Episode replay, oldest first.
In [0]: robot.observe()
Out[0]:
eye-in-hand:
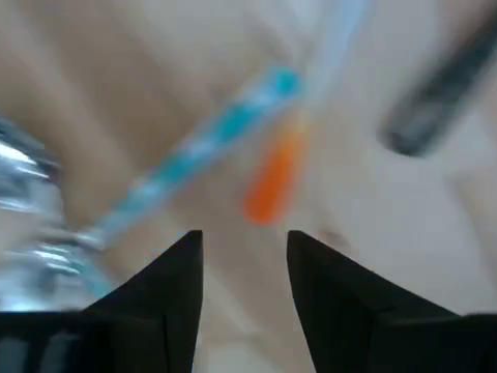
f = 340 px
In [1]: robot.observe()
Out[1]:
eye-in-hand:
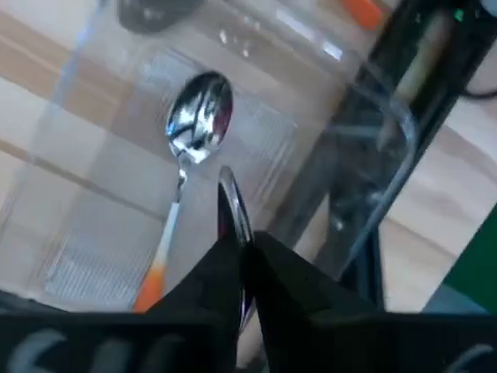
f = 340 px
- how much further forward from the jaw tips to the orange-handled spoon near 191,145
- 13.2 centimeters
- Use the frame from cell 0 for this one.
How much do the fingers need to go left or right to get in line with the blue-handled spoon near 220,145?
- left 0.8 centimeters
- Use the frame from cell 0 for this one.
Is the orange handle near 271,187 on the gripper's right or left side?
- right
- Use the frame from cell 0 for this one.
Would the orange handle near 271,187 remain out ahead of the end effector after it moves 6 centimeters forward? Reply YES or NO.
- NO
